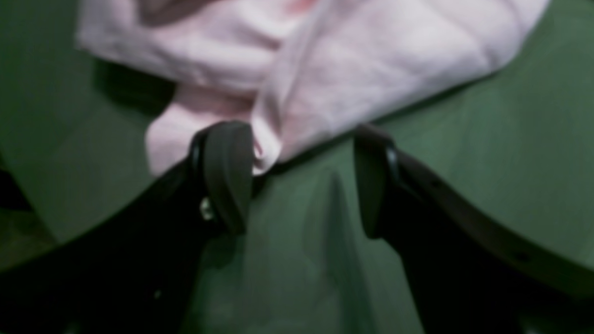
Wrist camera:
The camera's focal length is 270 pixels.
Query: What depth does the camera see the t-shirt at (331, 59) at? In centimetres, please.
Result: 11.6 centimetres
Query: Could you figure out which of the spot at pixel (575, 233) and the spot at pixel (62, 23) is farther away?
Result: The spot at pixel (62, 23)
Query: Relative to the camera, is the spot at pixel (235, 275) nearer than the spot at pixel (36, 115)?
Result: Yes
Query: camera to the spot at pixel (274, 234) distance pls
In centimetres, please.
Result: 14.3 centimetres
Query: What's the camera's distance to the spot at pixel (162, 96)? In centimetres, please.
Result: 16.3 centimetres
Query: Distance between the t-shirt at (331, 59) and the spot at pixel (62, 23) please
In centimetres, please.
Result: 18.3 centimetres
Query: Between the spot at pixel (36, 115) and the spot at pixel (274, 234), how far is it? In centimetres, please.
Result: 16.9 centimetres
